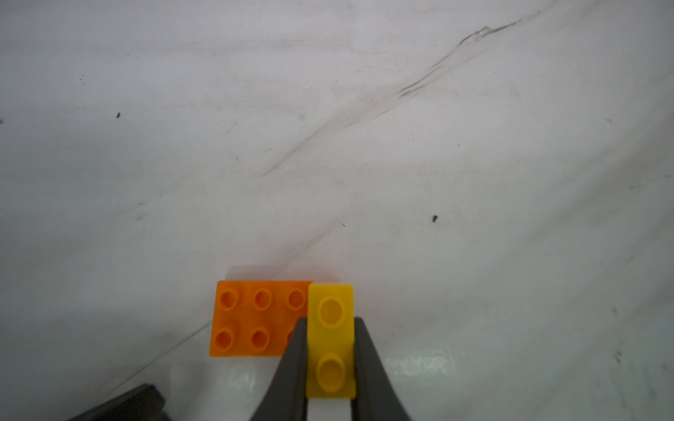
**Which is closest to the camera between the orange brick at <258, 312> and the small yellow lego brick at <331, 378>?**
small yellow lego brick

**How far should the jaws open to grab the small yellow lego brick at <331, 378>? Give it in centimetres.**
1.6

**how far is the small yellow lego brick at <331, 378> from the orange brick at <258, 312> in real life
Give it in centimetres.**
4.8

